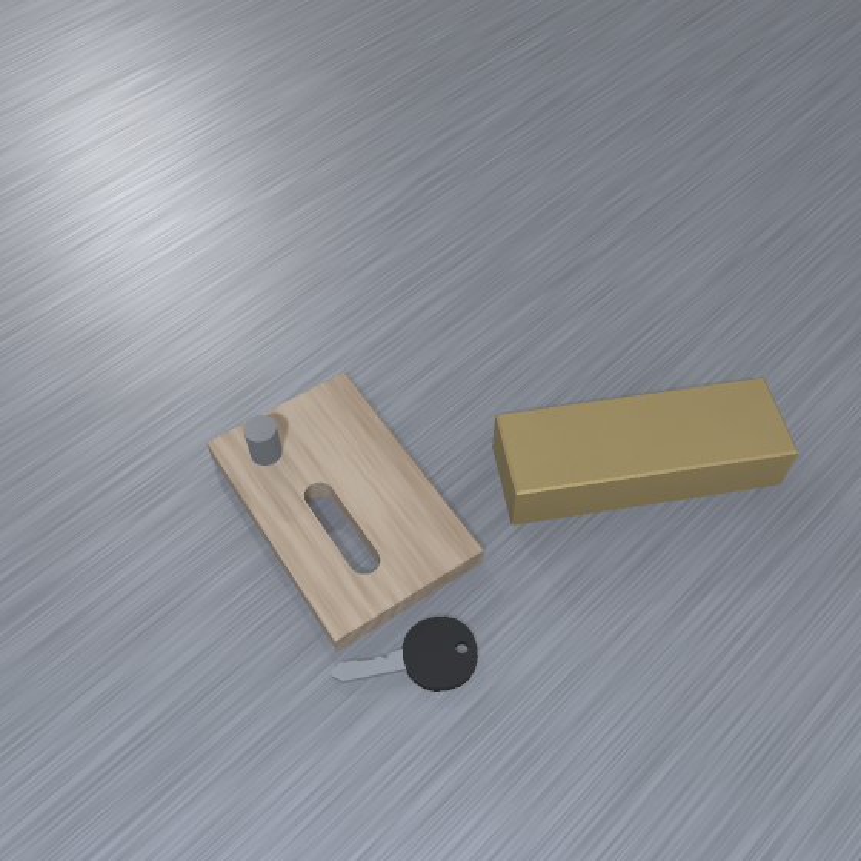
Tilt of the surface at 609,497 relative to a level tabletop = 90 deg
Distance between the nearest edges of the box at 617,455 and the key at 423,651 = 4 cm
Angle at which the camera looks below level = 56 deg
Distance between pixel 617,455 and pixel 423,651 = 9 cm
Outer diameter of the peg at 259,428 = 1 cm
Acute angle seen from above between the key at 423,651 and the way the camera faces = 70 deg
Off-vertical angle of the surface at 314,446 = 90 deg
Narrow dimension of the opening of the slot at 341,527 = 1 cm
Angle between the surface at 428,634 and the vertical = 90 deg
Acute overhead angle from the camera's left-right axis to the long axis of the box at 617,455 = 10 deg
